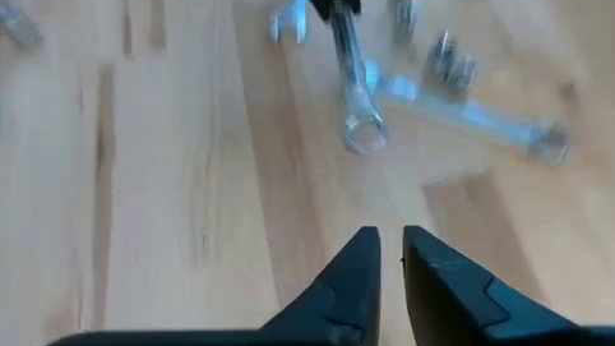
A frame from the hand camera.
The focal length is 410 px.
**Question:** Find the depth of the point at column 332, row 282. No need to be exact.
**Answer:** Maybe 7cm.

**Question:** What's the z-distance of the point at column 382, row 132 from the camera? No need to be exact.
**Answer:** 24cm, roughly.

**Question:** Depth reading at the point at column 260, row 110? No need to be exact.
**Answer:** Around 25cm.

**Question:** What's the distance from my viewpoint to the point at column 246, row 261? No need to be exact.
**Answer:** The depth is 21cm.

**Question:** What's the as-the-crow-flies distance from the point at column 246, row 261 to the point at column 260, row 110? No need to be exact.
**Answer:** Close to 9cm.

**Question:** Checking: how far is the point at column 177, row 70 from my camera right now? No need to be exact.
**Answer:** 27cm.

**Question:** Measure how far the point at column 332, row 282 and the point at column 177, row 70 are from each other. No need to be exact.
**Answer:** The distance is about 23cm.

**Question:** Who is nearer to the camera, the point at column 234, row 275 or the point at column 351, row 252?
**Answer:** Pretty sure it's the point at column 351, row 252.

